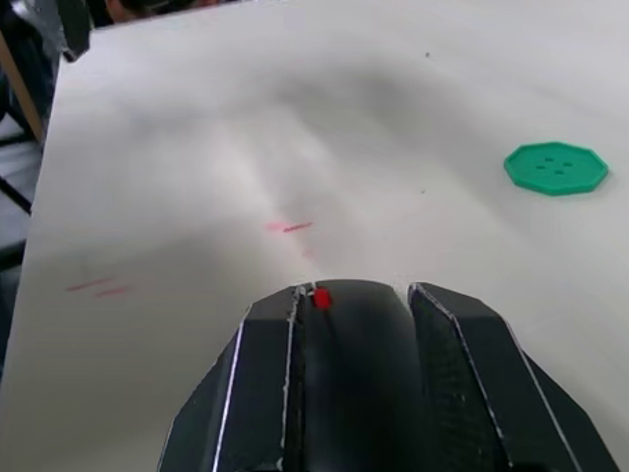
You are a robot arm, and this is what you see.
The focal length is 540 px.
[INFO] the spot at pixel x=209, y=222 z distance from camera (cm): 27.8
[INFO] 3D dist the spot at pixel x=249, y=399 to the spot at pixel x=508, y=370 (cm): 3.3
[INFO] 3D distance between the spot at pixel x=209, y=222 and the spot at pixel x=457, y=317 (cm): 21.6
[INFO] farther from viewpoint the spot at pixel x=328, y=219 vs the spot at pixel x=508, y=370: spot at pixel x=328, y=219
[INFO] the spot at pixel x=22, y=303 farther than the spot at pixel x=457, y=317 by (cm): 16.4
[INFO] range the spot at pixel x=22, y=303 to the spot at pixel x=328, y=219 (cm): 14.8
[INFO] the spot at pixel x=620, y=191 depth (from camera) (cm): 26.3
